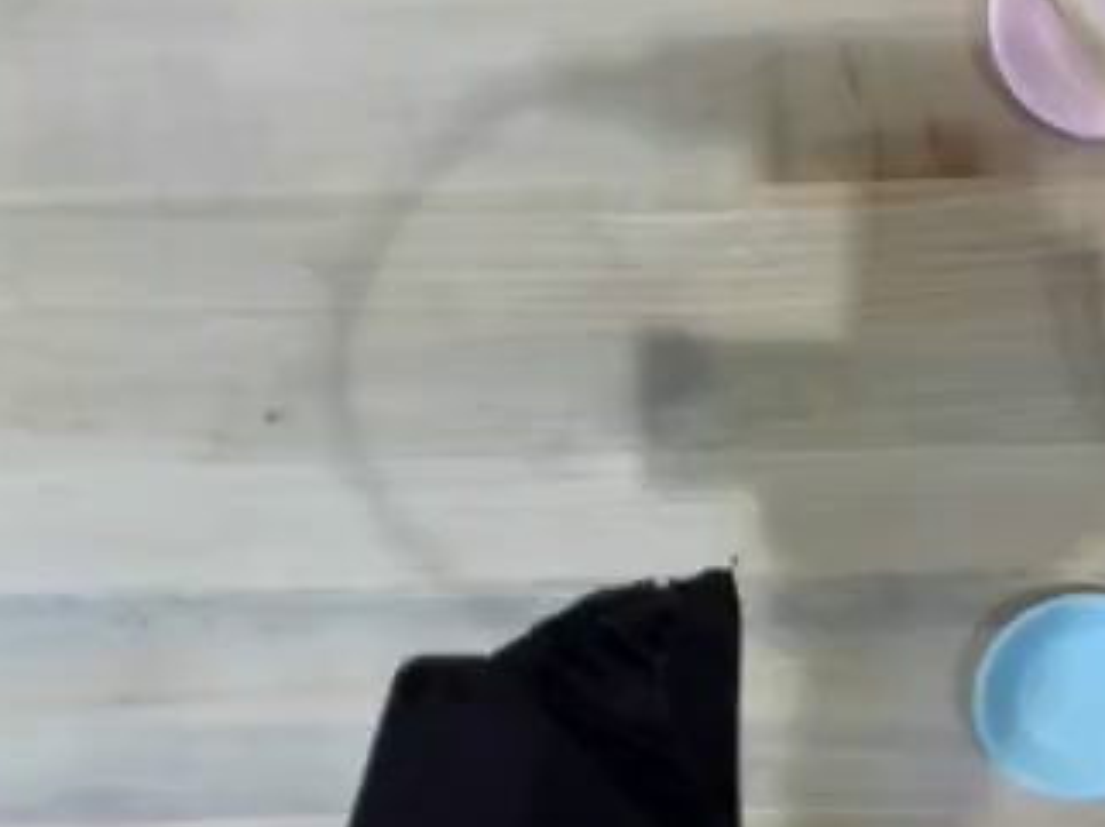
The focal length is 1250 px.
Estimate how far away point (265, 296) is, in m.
0.431
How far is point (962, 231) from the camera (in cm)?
42.3
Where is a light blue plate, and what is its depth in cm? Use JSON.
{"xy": [1082, 684], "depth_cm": 45.6}
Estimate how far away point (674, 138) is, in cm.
41.7
